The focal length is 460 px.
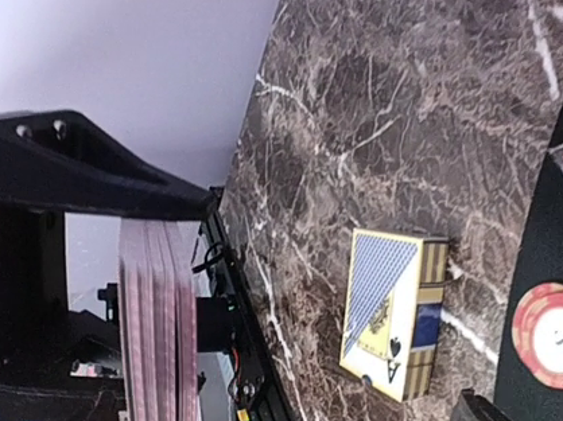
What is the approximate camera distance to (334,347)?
33.1 centimetres

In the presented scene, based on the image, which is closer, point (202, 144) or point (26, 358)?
point (26, 358)

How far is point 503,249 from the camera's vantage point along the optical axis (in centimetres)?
20.1

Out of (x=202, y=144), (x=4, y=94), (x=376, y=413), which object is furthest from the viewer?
(x=202, y=144)

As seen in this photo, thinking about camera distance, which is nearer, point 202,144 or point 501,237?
point 501,237

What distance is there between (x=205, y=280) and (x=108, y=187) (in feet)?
1.631

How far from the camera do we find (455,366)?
22.1 cm

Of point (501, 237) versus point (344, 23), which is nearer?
point (501, 237)

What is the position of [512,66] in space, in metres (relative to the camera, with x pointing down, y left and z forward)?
(-0.069, -0.112, 0.197)

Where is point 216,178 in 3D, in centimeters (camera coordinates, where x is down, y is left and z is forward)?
(-4.4, 8.8, 61.9)

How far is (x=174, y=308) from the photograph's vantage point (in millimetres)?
97

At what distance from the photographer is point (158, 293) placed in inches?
3.81

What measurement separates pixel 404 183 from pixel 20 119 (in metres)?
0.213

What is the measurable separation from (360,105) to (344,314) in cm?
15.0

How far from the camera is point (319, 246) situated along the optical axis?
0.363 m

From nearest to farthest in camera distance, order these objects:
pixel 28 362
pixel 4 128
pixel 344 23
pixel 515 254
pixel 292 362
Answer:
pixel 4 128 → pixel 28 362 → pixel 515 254 → pixel 344 23 → pixel 292 362

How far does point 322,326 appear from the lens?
350 millimetres

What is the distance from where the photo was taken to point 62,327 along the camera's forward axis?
179 mm

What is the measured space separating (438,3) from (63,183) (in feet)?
0.757

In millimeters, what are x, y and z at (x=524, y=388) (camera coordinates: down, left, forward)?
(81, -108, 177)

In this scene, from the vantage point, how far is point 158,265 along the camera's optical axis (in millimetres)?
100

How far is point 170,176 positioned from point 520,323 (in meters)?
0.157

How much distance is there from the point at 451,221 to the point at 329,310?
0.454ft
